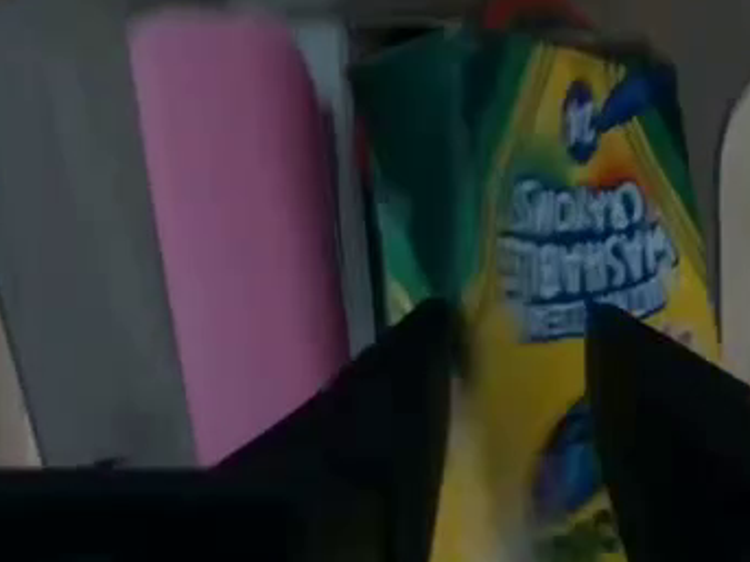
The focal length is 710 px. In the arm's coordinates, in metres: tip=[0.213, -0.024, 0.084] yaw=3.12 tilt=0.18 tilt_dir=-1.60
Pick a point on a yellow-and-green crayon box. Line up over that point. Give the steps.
Yellow-and-green crayon box: at (602, 256)
Spot straight below the gripper: (527, 329)
Offset right in the picture ~ 0.013 m
Offset up in the picture ~ 0.011 m
Picture right, in the arm's axes = (cos(yaw), sin(yaw)) = (cos(3.12), sin(3.12)) = (-1.000, 0.022)
Picture up, in the arm's axes = (-sin(yaw), cos(yaw)) = (-0.022, -1.000)
Move = offset right * picture right + offset up * picture up = 0.013 * (-1.000, 0.022) + 0.011 * (-0.022, -1.000) = (-0.013, -0.011) m
Target = tip + move = (0.213, -0.024) + (-0.013, -0.011) = (0.200, -0.035) m
Length of the move = sqrt((-0.013)**2 + (-0.011)**2) = 0.017 m
Already lined up (within 0.02 m)? 0.017 < 0.02, so yes
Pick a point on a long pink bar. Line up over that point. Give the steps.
Long pink bar: at (235, 235)
Spot straight below the gripper: (527, 329)
Offset right in the picture ~ -0.047 m
Offset up in the picture ~ 0.016 m
Picture right, in the arm's axes = (cos(yaw), sin(yaw)) = (cos(3.12), sin(3.12)) = (-1.000, 0.022)
Picture up, in the arm's axes = (-sin(yaw), cos(yaw)) = (-0.022, -1.000)
Move = offset right * picture right + offset up * picture up = -0.047 * (-1.000, 0.022) + 0.016 * (-0.022, -1.000) = (0.047, -0.017) m
Target = tip + move = (0.213, -0.024) + (0.047, -0.017) = (0.260, -0.041) m
Length of the move = sqrt(0.047**2 + (-0.017)**2) = 0.050 m
Already lined up (within 0.02 m)? 0.050 >= 0.02, so no
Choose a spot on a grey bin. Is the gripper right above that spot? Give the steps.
Grey bin: at (49, 16)
Spot straight below the gripper: (527, 329)
Offset right in the picture ~ -0.122 m
Offset up in the picture ~ 0.059 m
Picture right, in the arm's axes = (cos(yaw), sin(yaw)) = (cos(3.12), sin(3.12)) = (-1.000, 0.022)
Picture up, in the arm's axes = (-sin(yaw), cos(yaw)) = (-0.022, -1.000)
Move = offset right * picture right + offset up * picture up = -0.122 * (-1.000, 0.022) + 0.059 * (-0.022, -1.000) = (0.121, -0.062) m
Target = tip + move = (0.213, -0.024) + (0.121, -0.062) = (0.334, -0.086) m
Length of the move = sqrt(0.121**2 + (-0.062)**2) = 0.136 m
Lined up (within 0.02 m)? 0.136 >= 0.02, so no
